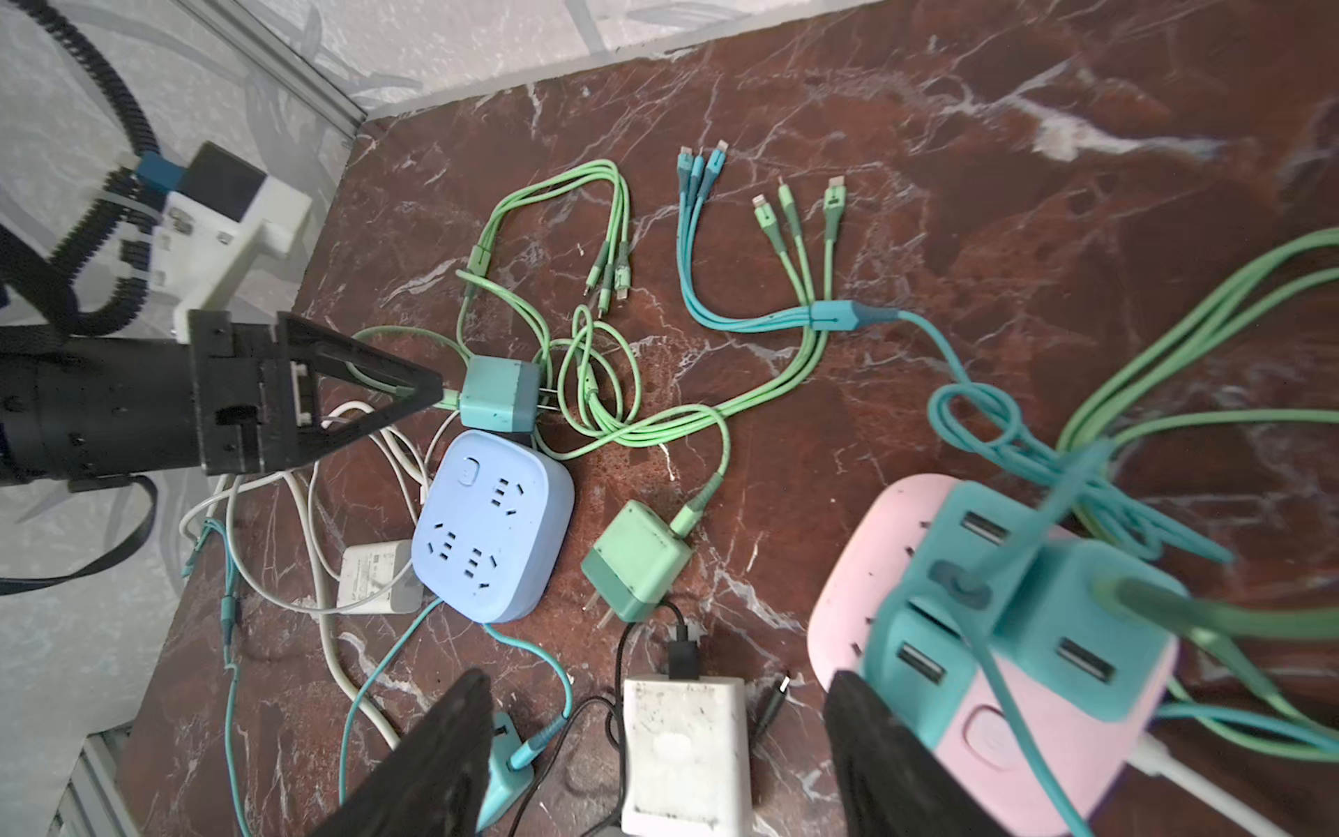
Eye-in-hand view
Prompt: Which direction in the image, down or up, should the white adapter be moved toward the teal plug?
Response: up

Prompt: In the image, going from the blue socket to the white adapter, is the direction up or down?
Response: down

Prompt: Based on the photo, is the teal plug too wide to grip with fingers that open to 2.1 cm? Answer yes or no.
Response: Yes.

